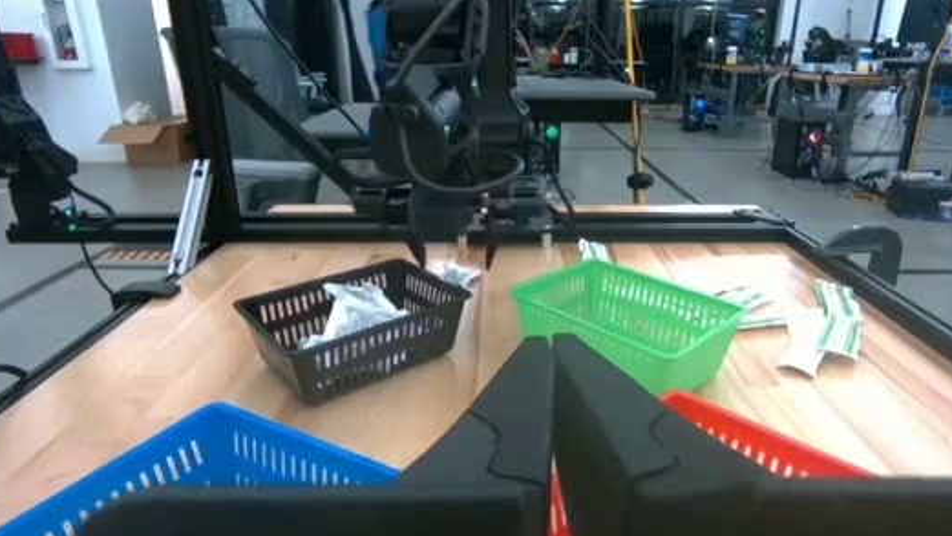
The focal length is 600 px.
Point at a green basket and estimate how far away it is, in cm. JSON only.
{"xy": [655, 324], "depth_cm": 50.8}
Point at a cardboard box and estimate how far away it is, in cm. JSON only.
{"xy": [156, 141], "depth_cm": 400.7}
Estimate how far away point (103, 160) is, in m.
4.03
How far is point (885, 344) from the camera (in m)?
0.52
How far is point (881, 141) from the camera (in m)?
3.76
